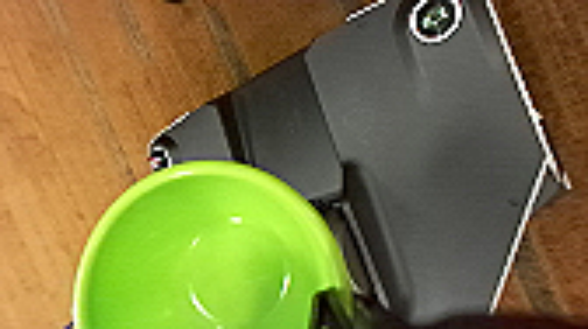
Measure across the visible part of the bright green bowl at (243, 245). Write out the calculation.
Actual size ≈ 10.9 cm
Edges: (85, 245), (337, 245)
Size in the image = 337 − 85 = 252 px
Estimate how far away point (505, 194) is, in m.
0.362
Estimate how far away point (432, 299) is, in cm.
40.4
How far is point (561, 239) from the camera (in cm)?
59.0
